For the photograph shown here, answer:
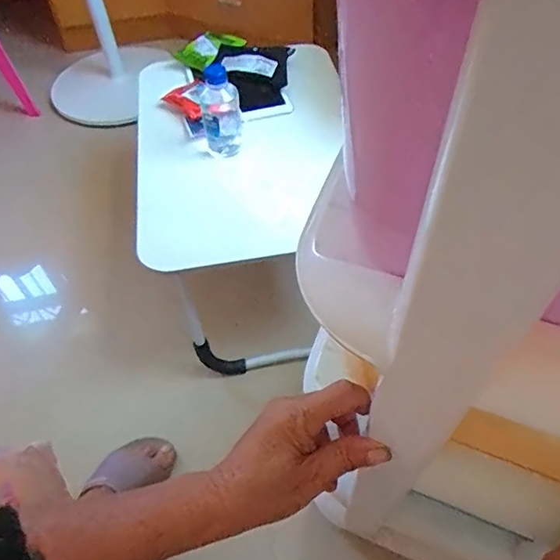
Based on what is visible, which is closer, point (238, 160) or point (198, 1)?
point (238, 160)

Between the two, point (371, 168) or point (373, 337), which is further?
point (373, 337)

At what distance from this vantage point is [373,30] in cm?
16.7

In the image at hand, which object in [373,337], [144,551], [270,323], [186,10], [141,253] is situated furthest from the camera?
[186,10]

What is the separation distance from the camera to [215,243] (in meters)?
0.811

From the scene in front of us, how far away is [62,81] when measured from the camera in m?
1.222

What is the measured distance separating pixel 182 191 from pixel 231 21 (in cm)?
107.4

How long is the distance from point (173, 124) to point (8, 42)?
81.3 centimetres

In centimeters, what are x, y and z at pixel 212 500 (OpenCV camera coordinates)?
(-4.1, 13.3, 29.9)

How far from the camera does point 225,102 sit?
73.8 centimetres

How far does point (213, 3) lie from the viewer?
1515mm

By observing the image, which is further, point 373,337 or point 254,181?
point 254,181

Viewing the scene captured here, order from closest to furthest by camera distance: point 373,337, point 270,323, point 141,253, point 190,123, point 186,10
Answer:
point 373,337 → point 141,253 → point 190,123 → point 270,323 → point 186,10

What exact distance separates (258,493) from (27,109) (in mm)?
1256

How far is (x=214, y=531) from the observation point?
29.8cm

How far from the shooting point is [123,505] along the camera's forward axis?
302mm

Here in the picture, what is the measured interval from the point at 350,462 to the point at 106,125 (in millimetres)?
1286

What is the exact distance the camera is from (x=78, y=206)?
5.096ft

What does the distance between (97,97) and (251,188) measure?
66.8 cm

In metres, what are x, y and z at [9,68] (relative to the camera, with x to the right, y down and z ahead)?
(-0.592, -0.462, 1.081)

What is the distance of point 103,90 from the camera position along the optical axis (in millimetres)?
1256

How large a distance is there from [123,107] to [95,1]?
11.19 inches

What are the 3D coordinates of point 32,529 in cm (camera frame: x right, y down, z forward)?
(-14.0, 14.1, 28.0)
